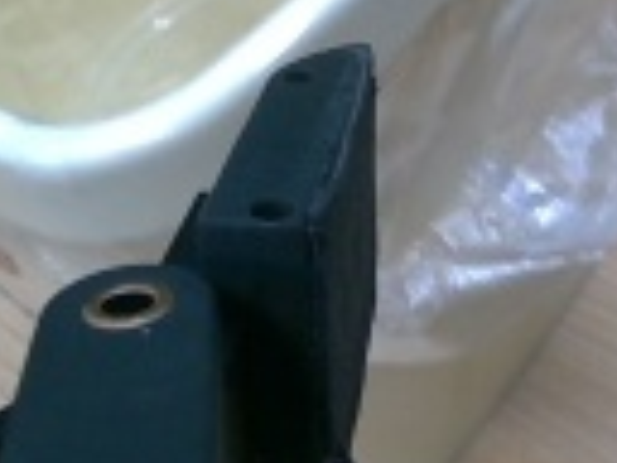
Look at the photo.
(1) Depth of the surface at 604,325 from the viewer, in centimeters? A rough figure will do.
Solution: 28 cm
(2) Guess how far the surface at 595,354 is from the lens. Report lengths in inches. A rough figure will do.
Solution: 11 in
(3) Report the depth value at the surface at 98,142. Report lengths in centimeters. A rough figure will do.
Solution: 15 cm
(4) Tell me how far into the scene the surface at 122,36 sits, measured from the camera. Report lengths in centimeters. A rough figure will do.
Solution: 32 cm
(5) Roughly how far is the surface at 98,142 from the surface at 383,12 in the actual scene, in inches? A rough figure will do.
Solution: 2 in
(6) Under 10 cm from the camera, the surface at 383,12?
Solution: no
